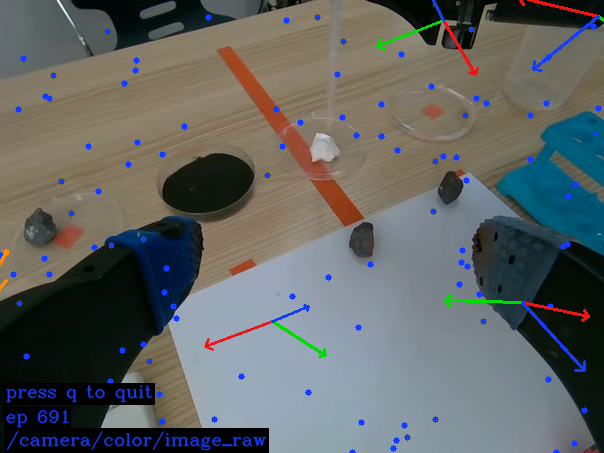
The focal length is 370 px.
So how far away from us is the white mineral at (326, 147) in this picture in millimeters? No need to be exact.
356
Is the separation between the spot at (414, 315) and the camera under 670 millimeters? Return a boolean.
true
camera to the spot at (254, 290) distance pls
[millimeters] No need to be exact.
285
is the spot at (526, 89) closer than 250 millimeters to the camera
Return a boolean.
false
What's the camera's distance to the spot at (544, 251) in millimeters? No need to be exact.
82
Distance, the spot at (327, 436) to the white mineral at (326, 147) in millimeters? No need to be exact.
244
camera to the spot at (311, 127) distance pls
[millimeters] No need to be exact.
394
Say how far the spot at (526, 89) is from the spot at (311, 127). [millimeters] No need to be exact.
242
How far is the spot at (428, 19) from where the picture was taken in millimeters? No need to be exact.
217
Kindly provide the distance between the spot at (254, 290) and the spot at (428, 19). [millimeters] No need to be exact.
214
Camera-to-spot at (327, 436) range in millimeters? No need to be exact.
227
